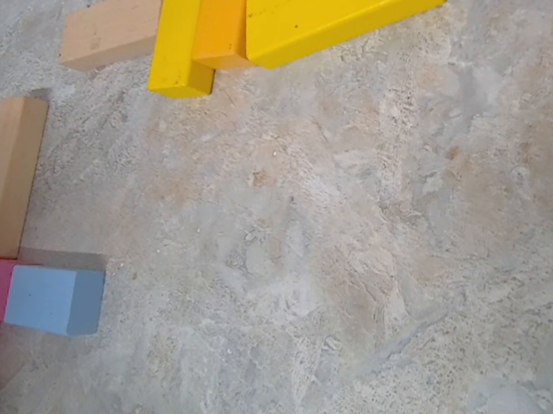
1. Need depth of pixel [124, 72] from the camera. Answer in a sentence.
The camera's distance to pixel [124, 72] comes out to 0.335 m.
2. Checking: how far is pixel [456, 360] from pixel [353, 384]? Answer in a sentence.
distance from pixel [456, 360] to pixel [353, 384] is roughly 0.042 m
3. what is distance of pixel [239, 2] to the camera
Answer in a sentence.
Along the camera's viewing axis, pixel [239, 2] is 0.250 m out.
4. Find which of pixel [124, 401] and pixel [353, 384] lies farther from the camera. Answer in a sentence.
Comparing how far pixel [124, 401] and pixel [353, 384] are from the camera, the farther is pixel [124, 401].
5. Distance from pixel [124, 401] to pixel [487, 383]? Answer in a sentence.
A straight line from pixel [487, 383] to pixel [124, 401] would be 0.182 m long.
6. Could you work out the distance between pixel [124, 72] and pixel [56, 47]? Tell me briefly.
Straight-line distance, pixel [124, 72] to pixel [56, 47]: 0.085 m.
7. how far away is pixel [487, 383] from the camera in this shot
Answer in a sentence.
The picture puts pixel [487, 383] at a depth of 0.168 m.
